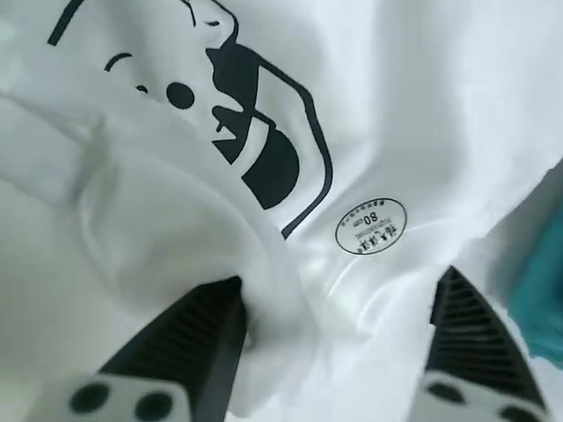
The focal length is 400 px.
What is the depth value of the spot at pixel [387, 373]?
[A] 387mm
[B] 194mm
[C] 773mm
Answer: [B]
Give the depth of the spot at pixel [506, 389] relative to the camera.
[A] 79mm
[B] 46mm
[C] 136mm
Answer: [A]
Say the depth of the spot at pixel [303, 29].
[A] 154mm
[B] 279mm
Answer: [A]
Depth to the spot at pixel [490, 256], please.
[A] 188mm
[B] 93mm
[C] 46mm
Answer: [A]
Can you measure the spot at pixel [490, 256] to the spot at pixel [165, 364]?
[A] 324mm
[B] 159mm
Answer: [B]
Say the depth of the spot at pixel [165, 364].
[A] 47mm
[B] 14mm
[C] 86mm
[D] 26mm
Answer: [C]
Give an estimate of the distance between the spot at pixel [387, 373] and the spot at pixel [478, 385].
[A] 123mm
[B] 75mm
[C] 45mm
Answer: [A]
